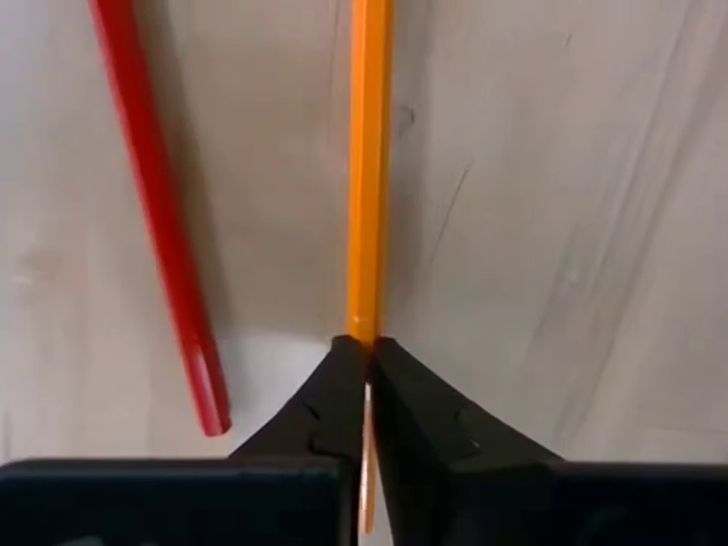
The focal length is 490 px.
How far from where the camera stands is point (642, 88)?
0.358 feet

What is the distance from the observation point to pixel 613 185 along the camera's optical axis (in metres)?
0.115

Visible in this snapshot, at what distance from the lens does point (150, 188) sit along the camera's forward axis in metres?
0.092

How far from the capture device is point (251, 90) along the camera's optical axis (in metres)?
0.093

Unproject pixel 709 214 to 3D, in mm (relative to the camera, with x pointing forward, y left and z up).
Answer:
(123, -82, 14)

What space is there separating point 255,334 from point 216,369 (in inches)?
0.47

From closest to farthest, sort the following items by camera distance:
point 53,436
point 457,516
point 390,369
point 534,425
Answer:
point 457,516
point 390,369
point 53,436
point 534,425

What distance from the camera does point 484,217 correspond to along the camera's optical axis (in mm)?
112

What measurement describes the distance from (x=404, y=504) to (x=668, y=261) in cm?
9.2

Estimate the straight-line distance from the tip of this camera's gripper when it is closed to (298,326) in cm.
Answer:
1.9

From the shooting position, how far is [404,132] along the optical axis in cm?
10.2

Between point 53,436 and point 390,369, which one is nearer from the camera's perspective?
point 390,369

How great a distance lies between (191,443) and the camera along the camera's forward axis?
11.6 centimetres

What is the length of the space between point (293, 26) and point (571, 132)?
6.3 cm

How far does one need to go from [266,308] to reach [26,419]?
0.061 m

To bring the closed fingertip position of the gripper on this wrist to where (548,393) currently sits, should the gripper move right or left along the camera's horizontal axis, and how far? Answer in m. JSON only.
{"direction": "right", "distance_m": 0.046}

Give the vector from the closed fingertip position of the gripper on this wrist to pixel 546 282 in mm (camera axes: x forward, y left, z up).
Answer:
(11, -41, 18)

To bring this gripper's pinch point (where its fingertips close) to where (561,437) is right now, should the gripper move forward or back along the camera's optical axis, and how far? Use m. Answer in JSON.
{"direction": "forward", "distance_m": 0.028}

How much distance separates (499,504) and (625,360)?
102 millimetres

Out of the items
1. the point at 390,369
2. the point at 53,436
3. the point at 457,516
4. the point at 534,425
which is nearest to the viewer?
the point at 457,516

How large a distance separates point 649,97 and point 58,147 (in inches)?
4.82

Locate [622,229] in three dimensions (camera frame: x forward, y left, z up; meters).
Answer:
(0.120, -0.061, 0.010)

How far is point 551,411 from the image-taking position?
0.134 m

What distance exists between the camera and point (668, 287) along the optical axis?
128 mm

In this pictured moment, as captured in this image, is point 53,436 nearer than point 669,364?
Yes

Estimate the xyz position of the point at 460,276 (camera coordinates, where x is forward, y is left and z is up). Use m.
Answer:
(0.116, -0.022, -0.001)

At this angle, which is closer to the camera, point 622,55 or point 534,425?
point 622,55
